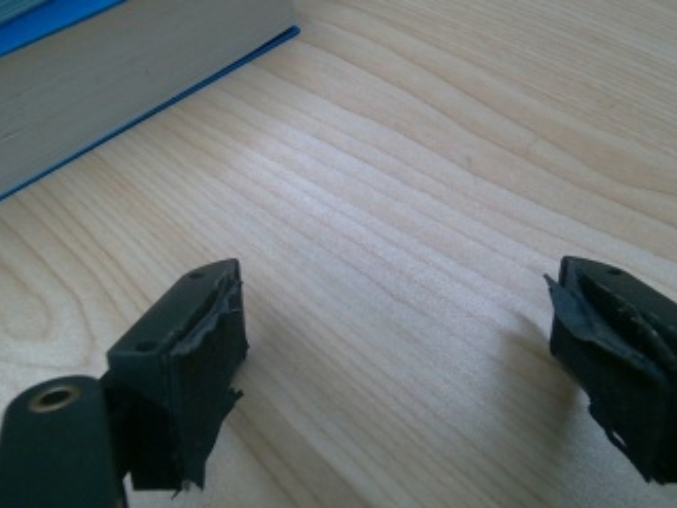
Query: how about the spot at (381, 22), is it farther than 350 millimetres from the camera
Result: Nope.
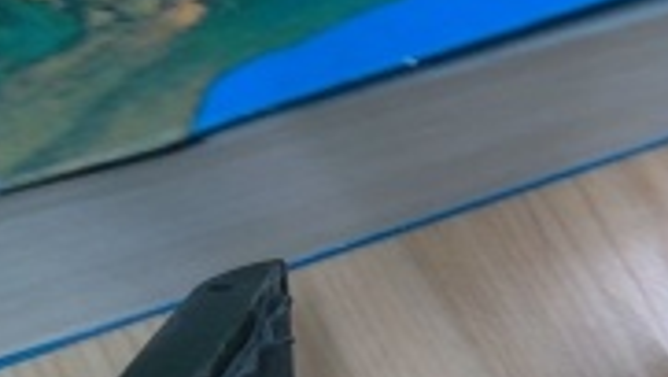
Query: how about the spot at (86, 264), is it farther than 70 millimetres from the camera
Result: Yep.
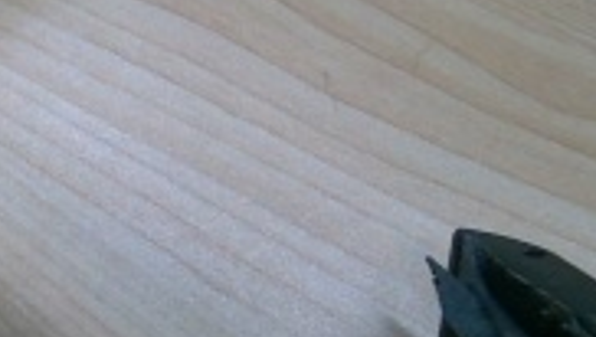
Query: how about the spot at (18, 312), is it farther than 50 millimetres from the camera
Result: Yep.
